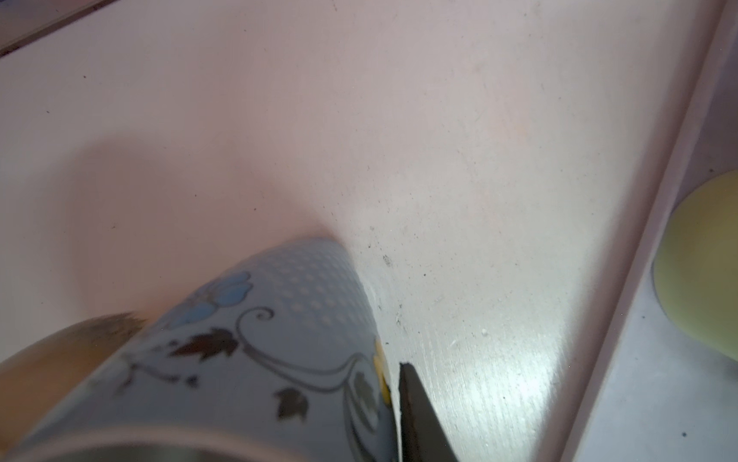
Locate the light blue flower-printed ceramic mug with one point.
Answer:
[251, 368]

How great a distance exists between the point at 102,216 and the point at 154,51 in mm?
90

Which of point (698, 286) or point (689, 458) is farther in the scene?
point (689, 458)

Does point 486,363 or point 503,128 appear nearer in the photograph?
point 503,128

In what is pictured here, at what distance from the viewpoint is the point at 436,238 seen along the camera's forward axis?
0.15 m

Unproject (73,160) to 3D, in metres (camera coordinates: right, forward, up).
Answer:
(-0.163, 0.166, 0.037)

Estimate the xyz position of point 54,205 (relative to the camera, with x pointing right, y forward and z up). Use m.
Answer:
(-0.178, 0.172, 0.014)

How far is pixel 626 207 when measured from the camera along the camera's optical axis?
0.13m

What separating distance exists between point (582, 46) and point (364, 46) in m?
0.10

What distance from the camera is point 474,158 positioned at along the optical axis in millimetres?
139

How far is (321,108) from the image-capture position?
5.71 inches

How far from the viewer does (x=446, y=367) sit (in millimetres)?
160

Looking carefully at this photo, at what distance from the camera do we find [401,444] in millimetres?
73

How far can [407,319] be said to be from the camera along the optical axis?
158 millimetres

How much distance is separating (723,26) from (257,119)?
21.5 cm

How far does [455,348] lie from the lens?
15.7cm

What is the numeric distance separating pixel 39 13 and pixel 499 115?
25.8 centimetres
